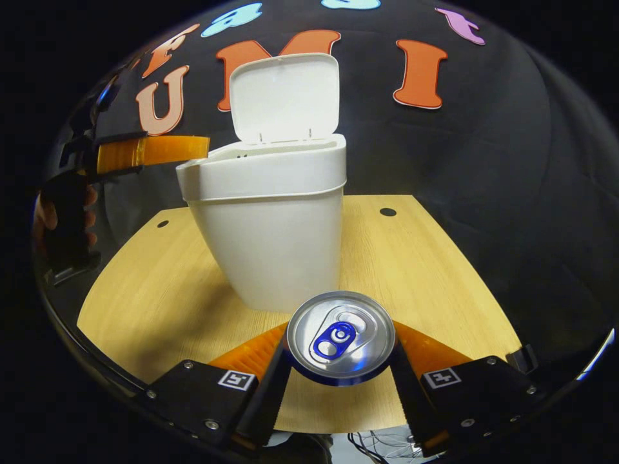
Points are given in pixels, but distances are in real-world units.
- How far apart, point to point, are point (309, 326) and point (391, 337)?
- 5.1 centimetres
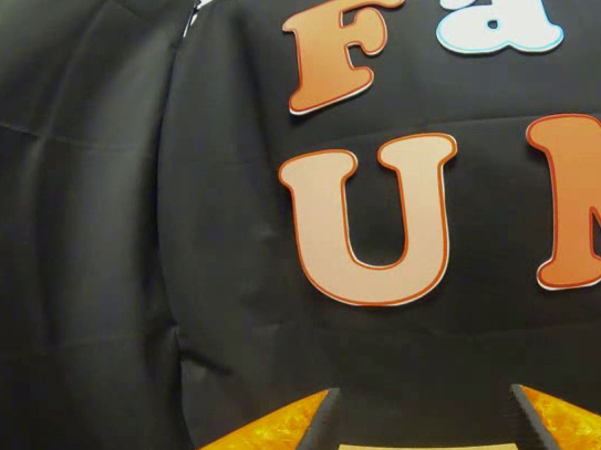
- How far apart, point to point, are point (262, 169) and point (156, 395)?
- 53.4 centimetres
